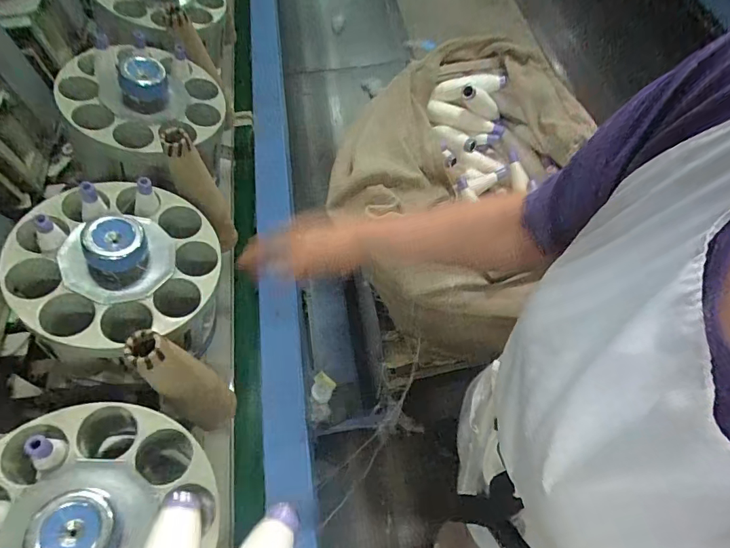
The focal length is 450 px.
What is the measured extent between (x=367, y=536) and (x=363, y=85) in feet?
5.149

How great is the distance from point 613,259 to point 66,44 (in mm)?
1173

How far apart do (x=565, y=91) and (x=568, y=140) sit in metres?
0.094

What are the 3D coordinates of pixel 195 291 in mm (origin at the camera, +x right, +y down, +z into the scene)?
(-232, 24, 609)

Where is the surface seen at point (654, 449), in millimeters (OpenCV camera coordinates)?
(130, 79, 199)

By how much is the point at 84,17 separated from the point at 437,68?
790mm

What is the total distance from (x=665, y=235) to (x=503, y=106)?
0.648 meters

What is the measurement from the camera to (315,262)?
1.621 feet

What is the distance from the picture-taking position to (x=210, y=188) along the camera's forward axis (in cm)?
73.9

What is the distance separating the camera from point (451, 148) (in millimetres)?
781

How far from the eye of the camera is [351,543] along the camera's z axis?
1058 mm

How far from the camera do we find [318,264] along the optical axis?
49.8 centimetres

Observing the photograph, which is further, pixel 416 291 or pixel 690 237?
pixel 416 291

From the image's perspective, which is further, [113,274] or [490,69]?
[490,69]

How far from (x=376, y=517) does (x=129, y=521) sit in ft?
2.583

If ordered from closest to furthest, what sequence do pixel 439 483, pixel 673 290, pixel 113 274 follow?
pixel 673 290 → pixel 113 274 → pixel 439 483

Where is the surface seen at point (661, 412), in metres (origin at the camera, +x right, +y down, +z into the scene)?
(0.136, 0.063, 0.205)

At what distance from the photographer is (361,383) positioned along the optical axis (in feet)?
3.789

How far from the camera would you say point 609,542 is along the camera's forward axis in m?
0.215

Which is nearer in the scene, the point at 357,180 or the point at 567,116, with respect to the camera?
the point at 357,180

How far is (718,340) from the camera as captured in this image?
0.199m

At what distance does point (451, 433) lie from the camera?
3.832ft

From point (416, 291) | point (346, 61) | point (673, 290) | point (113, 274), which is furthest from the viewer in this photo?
point (346, 61)
